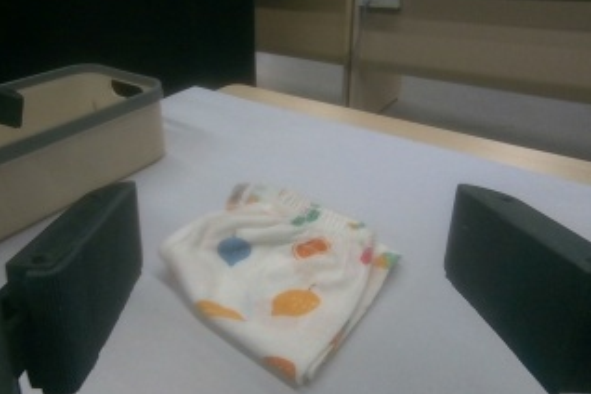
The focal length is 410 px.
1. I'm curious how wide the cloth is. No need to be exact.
145 millimetres
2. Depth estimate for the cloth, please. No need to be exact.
316 millimetres
